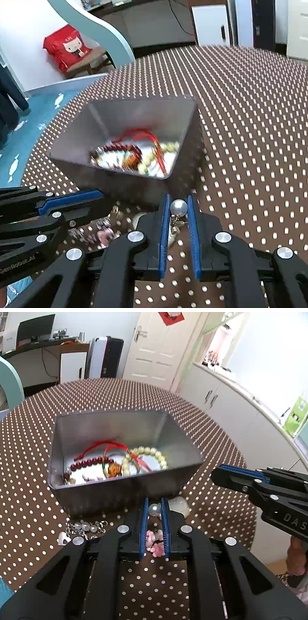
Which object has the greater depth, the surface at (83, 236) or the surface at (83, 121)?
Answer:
the surface at (83, 121)
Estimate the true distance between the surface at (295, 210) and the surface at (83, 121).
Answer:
~258mm
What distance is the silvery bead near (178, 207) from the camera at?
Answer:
I'd say 118mm.
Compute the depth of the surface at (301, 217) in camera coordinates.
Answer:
Looks like 143mm.
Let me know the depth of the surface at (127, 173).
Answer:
It's roughly 148mm from the lens.
